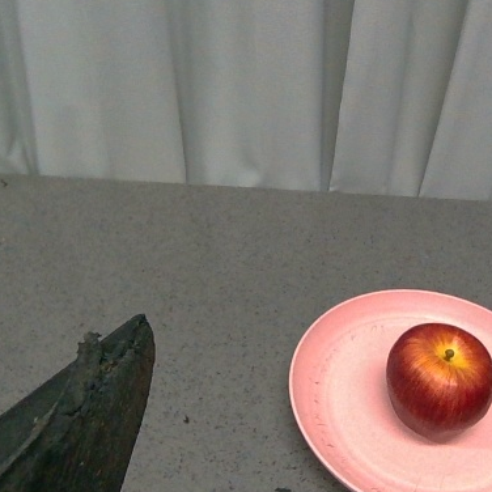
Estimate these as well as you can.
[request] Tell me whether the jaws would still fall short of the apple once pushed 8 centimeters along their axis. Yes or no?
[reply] yes
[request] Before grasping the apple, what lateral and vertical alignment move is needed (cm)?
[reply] The alignment correction needed for the apple in the gripper's own frame is 7.5 centimeters to the right and 20.0 centimeters down.
